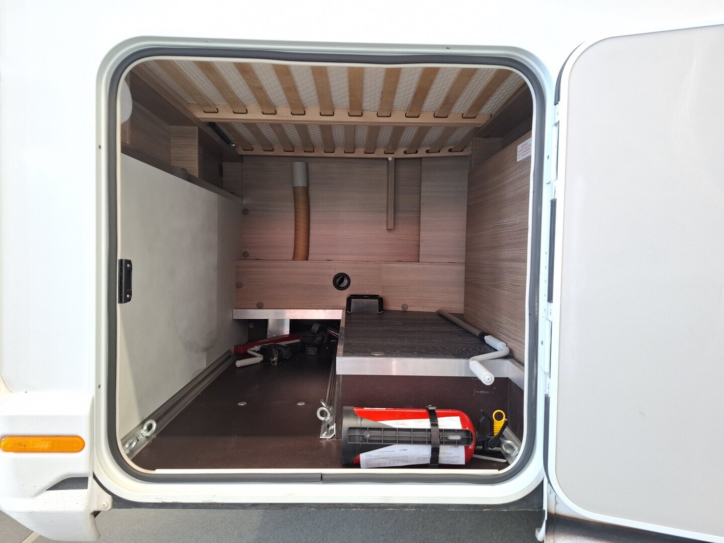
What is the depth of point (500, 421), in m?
0.999
